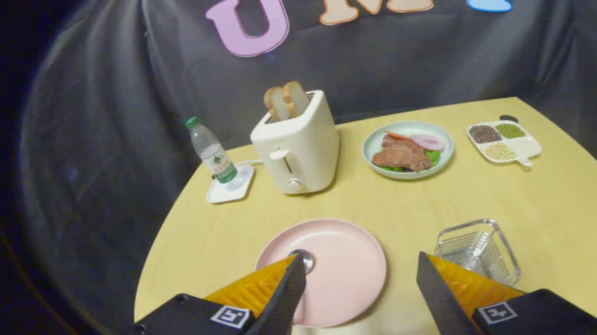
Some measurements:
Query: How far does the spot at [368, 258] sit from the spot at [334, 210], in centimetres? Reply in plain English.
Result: Straight-line distance, the spot at [334, 210] to the spot at [368, 258]: 14.2 cm.
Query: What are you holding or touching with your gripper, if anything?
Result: Nothing that I can see.
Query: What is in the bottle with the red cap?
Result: The bottle's cap is green, not red.
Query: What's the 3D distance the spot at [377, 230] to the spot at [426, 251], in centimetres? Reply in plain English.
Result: The real-world distance between the spot at [377, 230] and the spot at [426, 251] is approximately 9.5 cm.
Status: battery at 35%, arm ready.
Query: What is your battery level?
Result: My battery is at 35%.
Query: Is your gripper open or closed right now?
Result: It's open.
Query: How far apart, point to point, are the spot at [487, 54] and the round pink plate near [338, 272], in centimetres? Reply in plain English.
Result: Going straight from the spot at [487, 54] to the round pink plate near [338, 272] covers 82.8 cm.
